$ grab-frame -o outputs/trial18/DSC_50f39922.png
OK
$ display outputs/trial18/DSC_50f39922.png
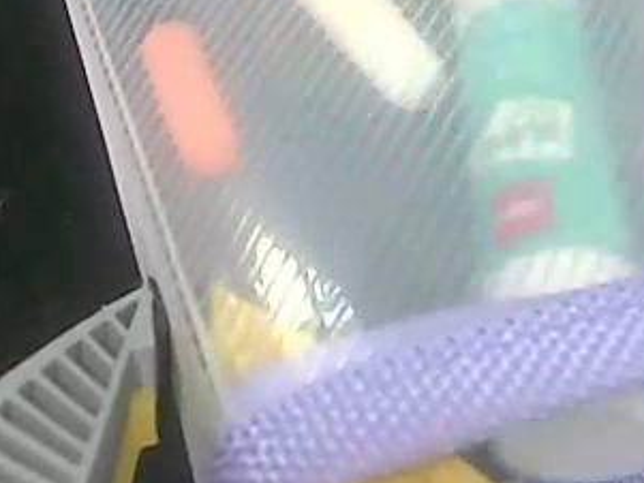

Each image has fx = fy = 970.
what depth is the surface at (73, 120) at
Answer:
Approximately 23.5 cm.
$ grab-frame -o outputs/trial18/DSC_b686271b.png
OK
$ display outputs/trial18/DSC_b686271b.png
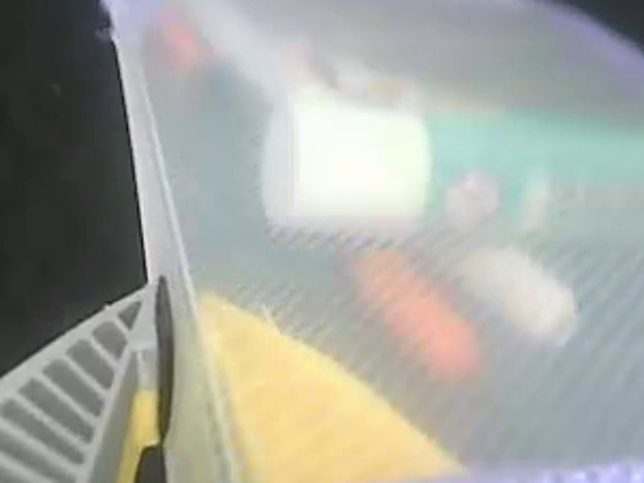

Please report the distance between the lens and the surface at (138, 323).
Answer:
Maybe 13.4 cm.
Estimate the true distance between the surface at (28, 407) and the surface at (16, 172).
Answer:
Around 13.8 cm.
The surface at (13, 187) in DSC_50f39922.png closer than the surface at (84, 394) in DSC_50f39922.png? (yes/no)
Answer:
No.
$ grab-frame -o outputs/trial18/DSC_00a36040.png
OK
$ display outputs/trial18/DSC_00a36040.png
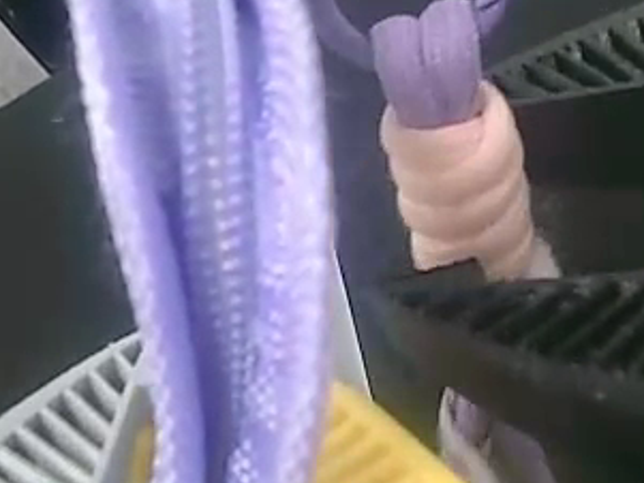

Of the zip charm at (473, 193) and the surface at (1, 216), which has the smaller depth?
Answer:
The zip charm at (473, 193), by the look of it.
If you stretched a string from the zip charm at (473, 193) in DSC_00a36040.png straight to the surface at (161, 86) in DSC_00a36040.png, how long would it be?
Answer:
approx 4.8 cm
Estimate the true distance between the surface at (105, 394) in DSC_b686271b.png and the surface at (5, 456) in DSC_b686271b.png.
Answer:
My estimate is 1.6 cm.
